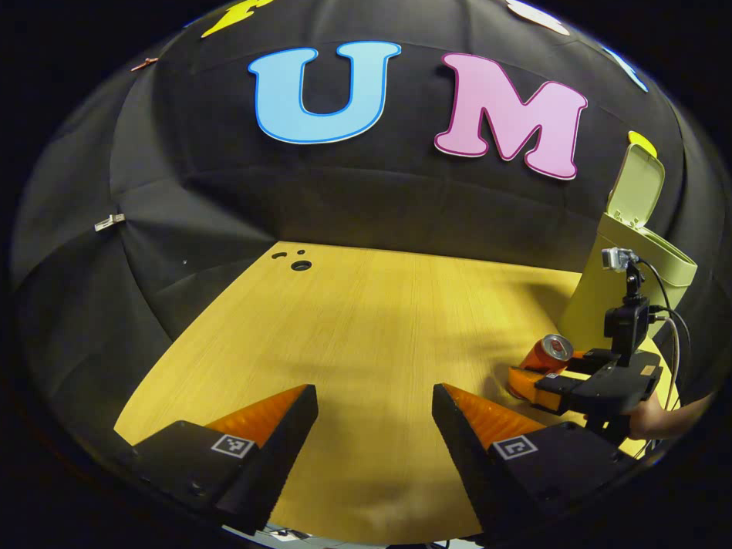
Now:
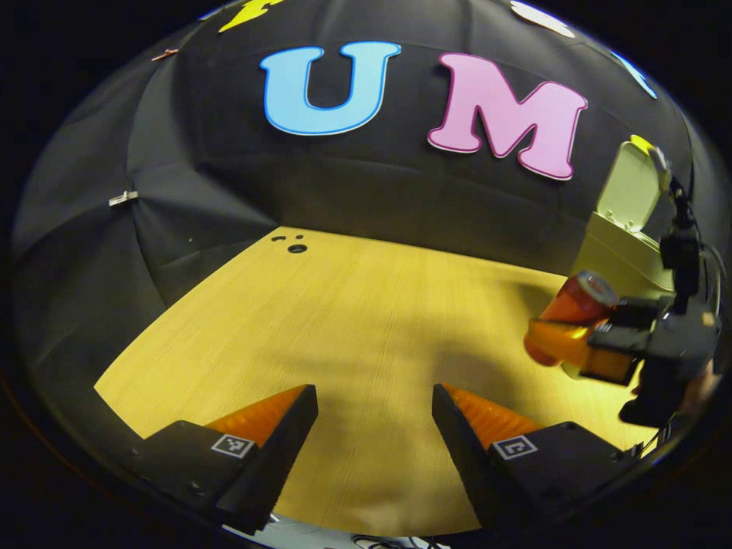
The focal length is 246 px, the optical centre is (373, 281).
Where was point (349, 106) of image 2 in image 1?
[348, 110]
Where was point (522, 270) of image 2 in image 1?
[534, 270]
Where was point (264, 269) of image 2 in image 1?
[268, 288]
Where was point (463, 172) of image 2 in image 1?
[471, 176]
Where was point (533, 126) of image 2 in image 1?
[538, 127]
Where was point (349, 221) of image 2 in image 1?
[354, 233]
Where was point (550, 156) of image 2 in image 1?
[555, 157]
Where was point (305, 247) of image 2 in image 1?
[308, 263]
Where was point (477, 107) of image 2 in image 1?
[483, 109]
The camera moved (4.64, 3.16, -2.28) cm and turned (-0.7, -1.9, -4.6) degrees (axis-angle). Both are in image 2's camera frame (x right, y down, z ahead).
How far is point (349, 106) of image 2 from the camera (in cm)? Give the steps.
Same point in image 1: (348, 110)
Lens distortion: too large to triangulate
Depth ≈ 40.1 cm
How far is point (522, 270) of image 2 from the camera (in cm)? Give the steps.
Same point in image 1: (534, 270)
Lens distortion: too large to triangulate
Depth ≈ 63.7 cm
